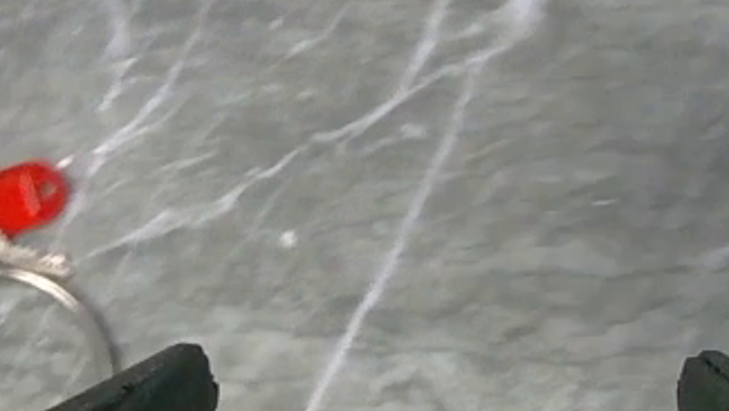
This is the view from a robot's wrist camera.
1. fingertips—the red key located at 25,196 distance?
8.5 inches away.
